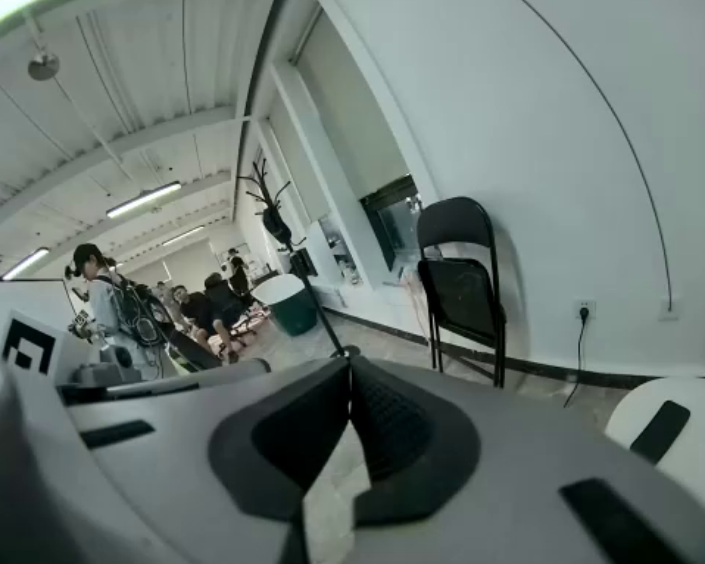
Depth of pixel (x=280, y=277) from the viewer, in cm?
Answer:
363.7 centimetres
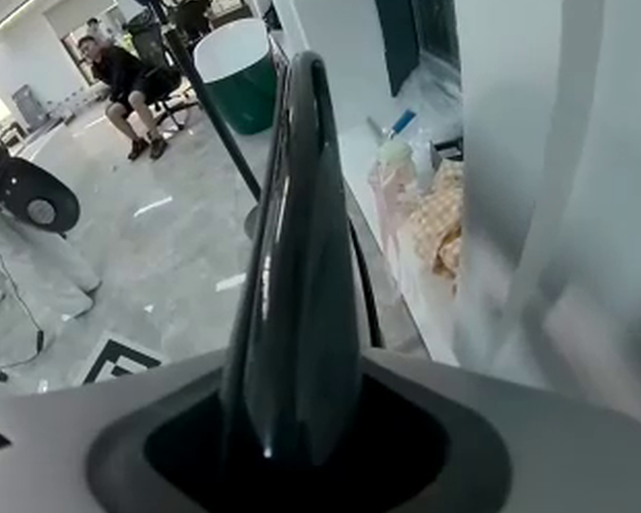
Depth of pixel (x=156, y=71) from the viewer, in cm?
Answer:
240.8 centimetres
